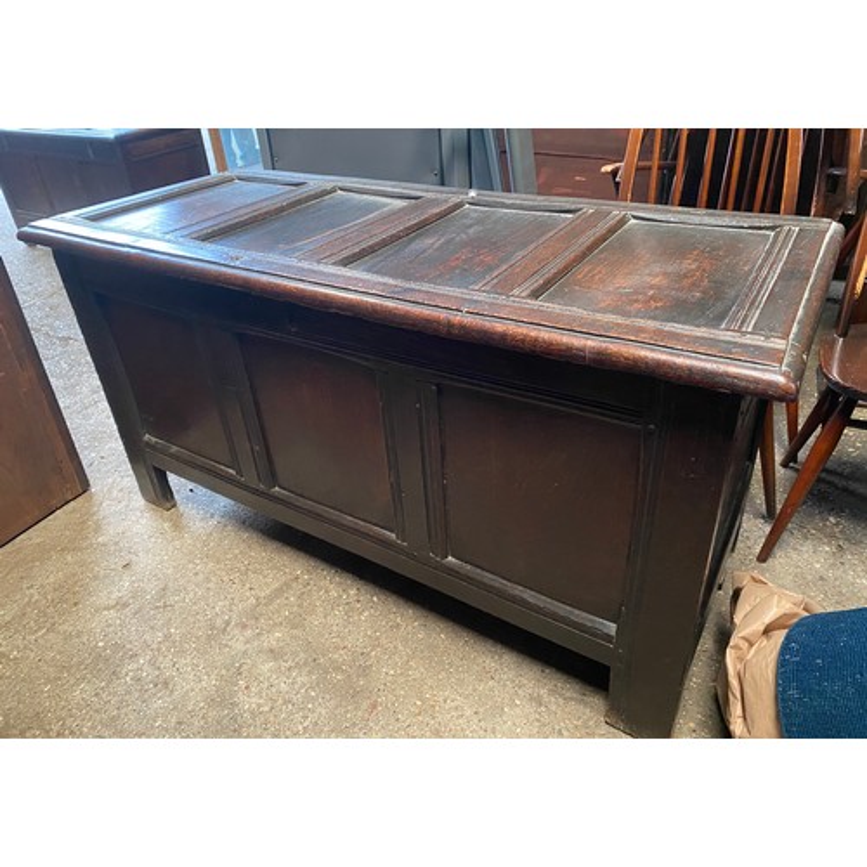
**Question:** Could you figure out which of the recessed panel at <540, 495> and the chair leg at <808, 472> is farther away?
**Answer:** Probably the chair leg.

